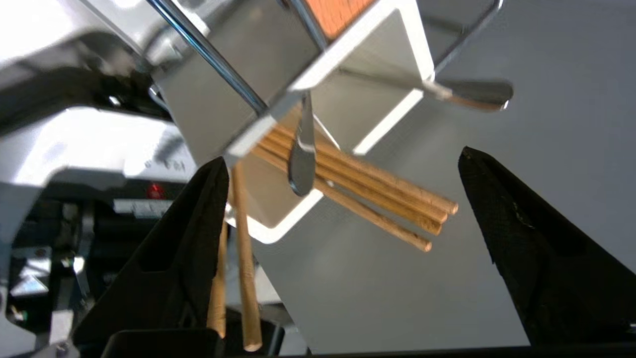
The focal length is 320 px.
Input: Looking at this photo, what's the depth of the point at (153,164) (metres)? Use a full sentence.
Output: The range from the camera to the point at (153,164) is 0.474 metres.
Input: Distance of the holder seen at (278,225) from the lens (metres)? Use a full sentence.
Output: The distance between the lens and the holder seen at (278,225) is 0.220 metres.
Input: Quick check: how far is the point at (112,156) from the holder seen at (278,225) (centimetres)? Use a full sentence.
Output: The point at (112,156) and the holder seen at (278,225) are 34.1 centimetres apart.
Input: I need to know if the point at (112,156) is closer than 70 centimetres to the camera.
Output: yes
